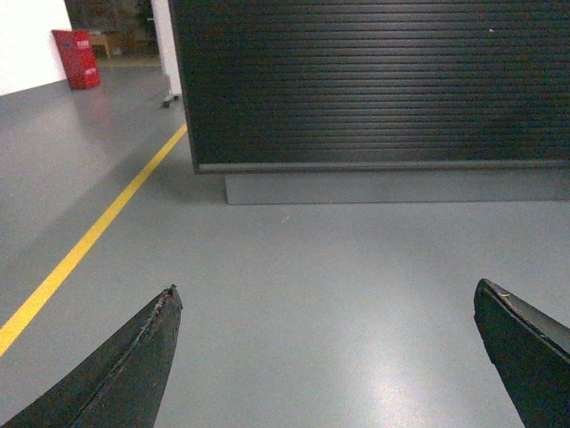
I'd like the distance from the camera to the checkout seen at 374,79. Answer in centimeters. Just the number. 106.4
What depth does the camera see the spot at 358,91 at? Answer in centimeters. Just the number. 107.9
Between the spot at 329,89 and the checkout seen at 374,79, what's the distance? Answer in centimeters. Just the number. 13.7
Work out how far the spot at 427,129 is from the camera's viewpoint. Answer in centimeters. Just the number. 113.8
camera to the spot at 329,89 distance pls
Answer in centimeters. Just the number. 107.7
